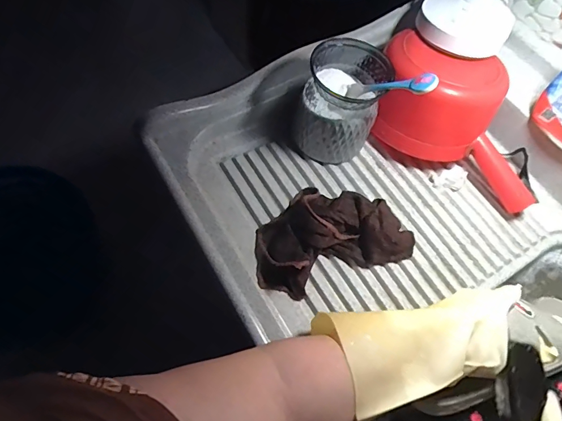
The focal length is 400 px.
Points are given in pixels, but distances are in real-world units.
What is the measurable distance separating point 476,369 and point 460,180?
0.256 metres

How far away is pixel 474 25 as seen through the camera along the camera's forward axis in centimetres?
52.4

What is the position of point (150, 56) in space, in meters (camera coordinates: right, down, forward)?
(-0.472, -0.557, 1.408)

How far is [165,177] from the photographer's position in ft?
1.519

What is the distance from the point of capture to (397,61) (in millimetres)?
500

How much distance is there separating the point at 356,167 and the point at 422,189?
0.314 feet

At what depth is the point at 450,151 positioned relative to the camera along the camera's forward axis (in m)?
0.538

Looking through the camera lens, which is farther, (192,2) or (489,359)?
(192,2)

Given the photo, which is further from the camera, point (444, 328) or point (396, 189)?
point (396, 189)

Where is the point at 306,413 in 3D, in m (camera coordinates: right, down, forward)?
(0.020, 0.159, 0.310)

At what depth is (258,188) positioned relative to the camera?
1.673 ft

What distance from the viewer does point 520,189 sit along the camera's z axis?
53.3 centimetres

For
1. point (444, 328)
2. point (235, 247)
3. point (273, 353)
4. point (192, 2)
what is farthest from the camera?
point (192, 2)

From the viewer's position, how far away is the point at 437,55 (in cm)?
51.6

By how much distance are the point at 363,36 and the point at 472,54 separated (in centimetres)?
15.0

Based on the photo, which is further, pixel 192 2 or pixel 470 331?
pixel 192 2

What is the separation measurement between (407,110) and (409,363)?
31.0 cm

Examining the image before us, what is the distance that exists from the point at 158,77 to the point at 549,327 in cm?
144.2

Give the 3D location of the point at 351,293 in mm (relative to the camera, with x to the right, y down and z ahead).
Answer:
(82, 97, 463)

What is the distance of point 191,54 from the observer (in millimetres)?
1624

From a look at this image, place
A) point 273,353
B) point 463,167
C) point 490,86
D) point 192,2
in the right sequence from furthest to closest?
point 192,2, point 463,167, point 490,86, point 273,353

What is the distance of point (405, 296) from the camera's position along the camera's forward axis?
47.3cm

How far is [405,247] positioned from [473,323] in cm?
11.3
